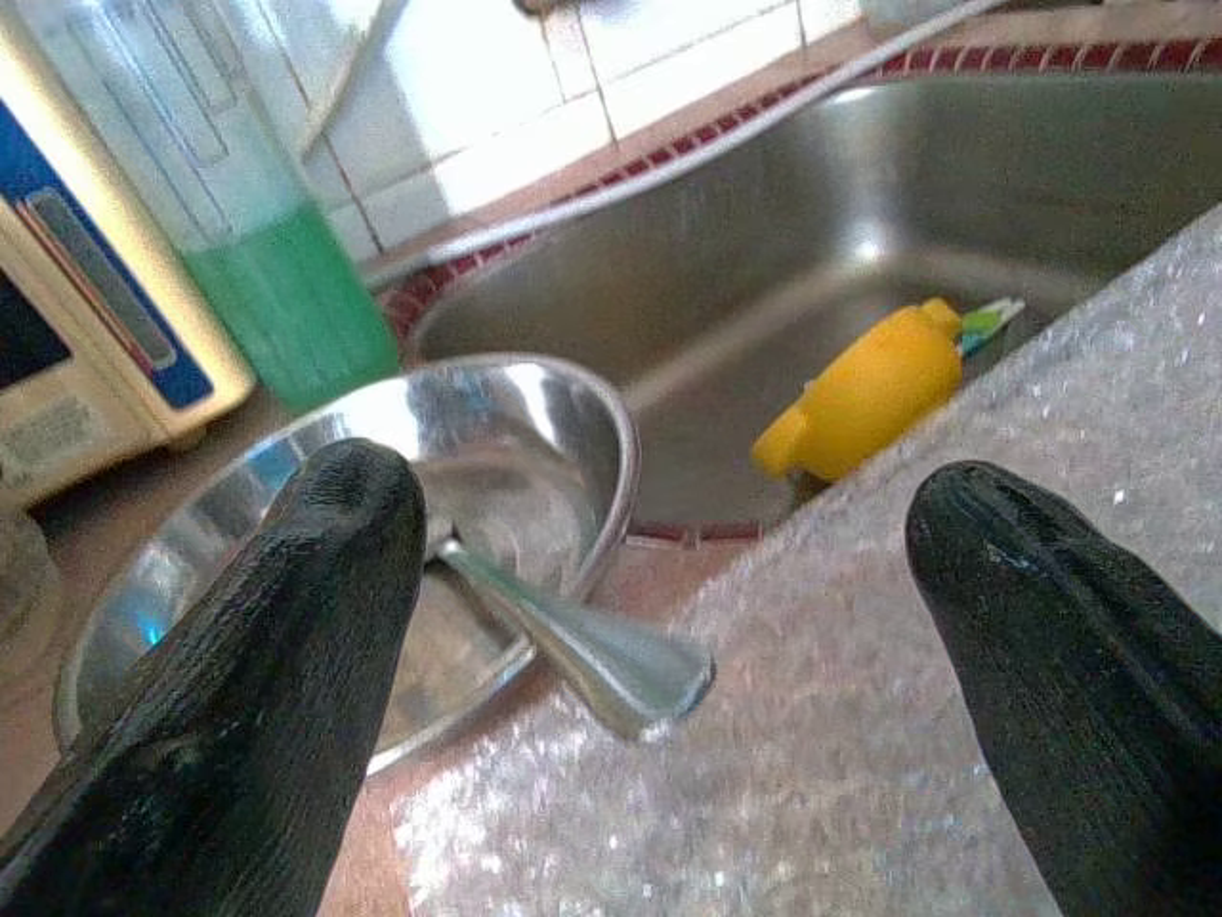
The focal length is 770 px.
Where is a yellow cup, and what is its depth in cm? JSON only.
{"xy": [902, 371], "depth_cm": 39.1}
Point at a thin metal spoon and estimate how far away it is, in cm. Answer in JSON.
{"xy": [638, 677], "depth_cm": 12.5}
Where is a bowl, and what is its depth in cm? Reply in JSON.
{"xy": [520, 447], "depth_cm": 25.5}
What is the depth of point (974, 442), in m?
0.187
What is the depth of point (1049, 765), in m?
0.072
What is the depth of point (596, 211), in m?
0.481
